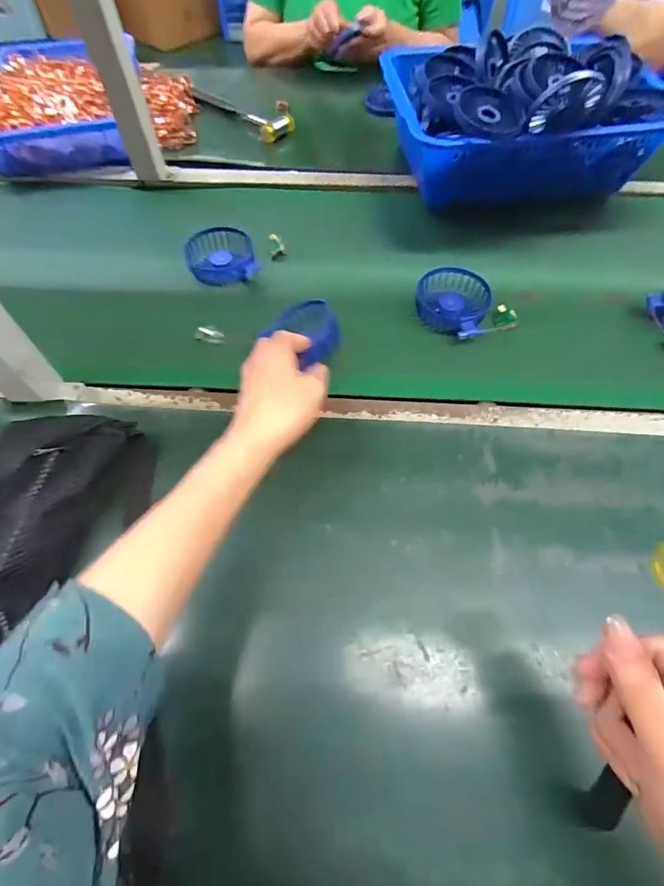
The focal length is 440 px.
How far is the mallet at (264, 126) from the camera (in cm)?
77.9
